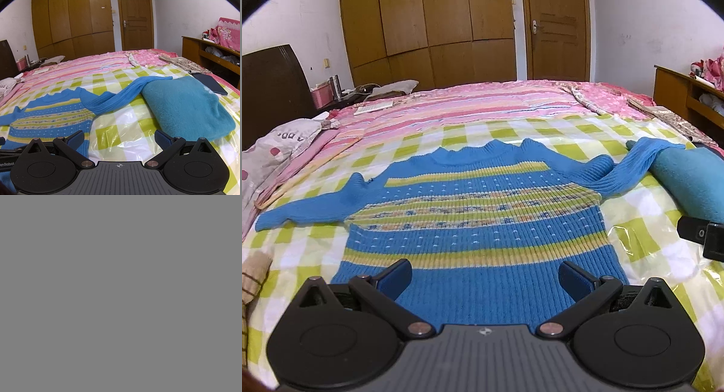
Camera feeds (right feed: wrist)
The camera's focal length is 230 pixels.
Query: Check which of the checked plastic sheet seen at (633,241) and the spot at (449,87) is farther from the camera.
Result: The spot at (449,87)
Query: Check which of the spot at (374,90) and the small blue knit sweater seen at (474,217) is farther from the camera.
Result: The spot at (374,90)
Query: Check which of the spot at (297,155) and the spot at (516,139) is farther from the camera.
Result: The spot at (297,155)
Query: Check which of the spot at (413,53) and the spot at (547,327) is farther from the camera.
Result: The spot at (413,53)
